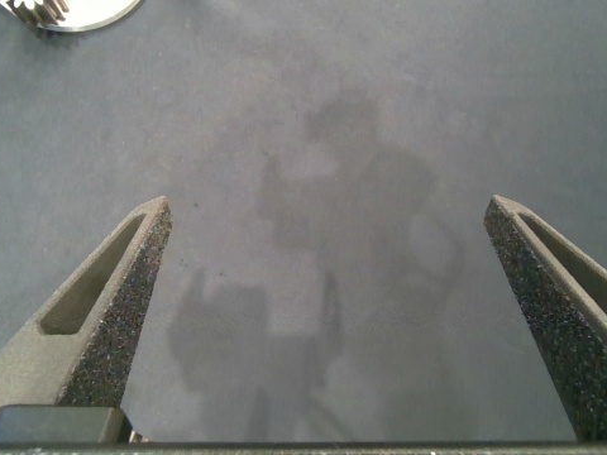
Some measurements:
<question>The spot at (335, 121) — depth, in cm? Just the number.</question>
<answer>34.8</answer>
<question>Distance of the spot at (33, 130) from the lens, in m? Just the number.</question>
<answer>0.310</answer>
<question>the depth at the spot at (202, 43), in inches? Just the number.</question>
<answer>13.3</answer>
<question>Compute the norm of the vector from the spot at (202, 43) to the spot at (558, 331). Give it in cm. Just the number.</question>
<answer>33.4</answer>
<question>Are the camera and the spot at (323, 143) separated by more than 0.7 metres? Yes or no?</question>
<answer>No</answer>
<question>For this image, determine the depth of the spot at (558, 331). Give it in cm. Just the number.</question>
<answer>9.2</answer>
